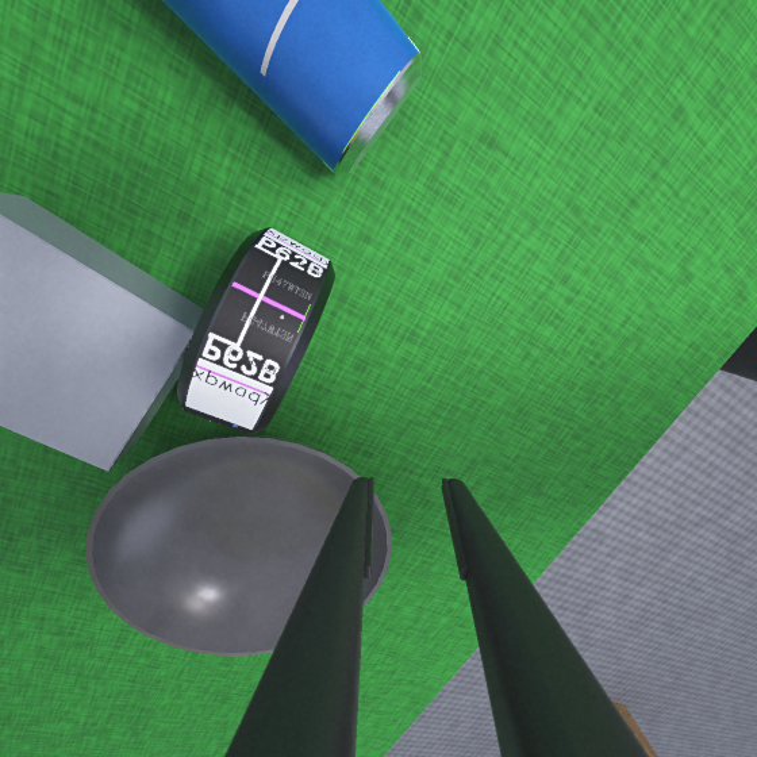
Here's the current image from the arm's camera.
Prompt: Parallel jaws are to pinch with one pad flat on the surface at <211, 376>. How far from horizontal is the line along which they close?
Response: 80°.

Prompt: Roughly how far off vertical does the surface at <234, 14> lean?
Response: 50°.

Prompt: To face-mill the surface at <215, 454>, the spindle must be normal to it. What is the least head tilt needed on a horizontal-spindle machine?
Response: 54°.

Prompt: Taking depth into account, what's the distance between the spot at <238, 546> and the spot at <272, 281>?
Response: 20.7cm.

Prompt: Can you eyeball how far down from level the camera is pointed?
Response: 67°.

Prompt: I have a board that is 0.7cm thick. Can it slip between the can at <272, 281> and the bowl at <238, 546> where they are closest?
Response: Yes.

